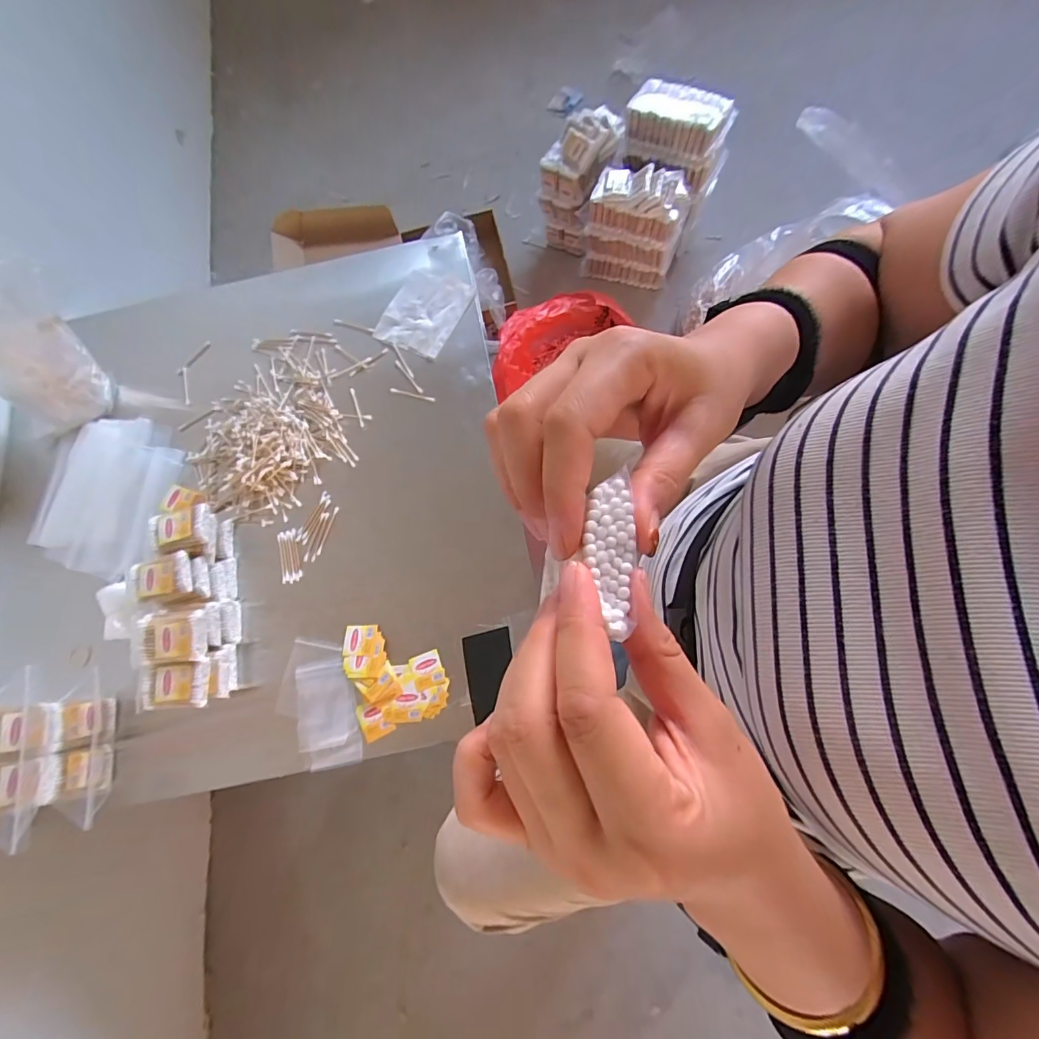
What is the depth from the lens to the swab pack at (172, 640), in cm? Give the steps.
Opposite edges: (137, 637), (207, 637)
Physical size across the line of sight ≈ 8.7 cm
Size in the image = 207 - 137 = 70 px
Focal length ≈ 480 px
Depth = focal length · physical size / size in the image = 480 · 8.7 / 70 = 59.7 cm
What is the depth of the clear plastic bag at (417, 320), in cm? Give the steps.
Opposite edges: (450, 273), (401, 349)
Physical size across the line of sight ≈ 14.4 cm
Size in the image = √((450 - 401)² + (349 - 273)²) = 90 px
Depth = focal length · physical size / size in the image = 480 · 14.4 / 90 = 76.8 cm
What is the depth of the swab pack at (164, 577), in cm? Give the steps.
Opposite edges: (127, 579), (192, 579)
Physical size across the line of sight ≈ 8.4 cm
Size in the image = 192 - 127 = 65 px
Depth = focal length · physical size / size in the image = 480 · 8.4 / 65 = 62.0 cm
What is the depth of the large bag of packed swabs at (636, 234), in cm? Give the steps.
Opposite edges: (649, 163), (649, 289)
Physical size across the line of sight ≈ 31.3 cm
Size in the image = 289 - 163 = 126 px
Depth = focal length · physical size / size in the image = 480 · 31.3 / 126 = 119.2 cm
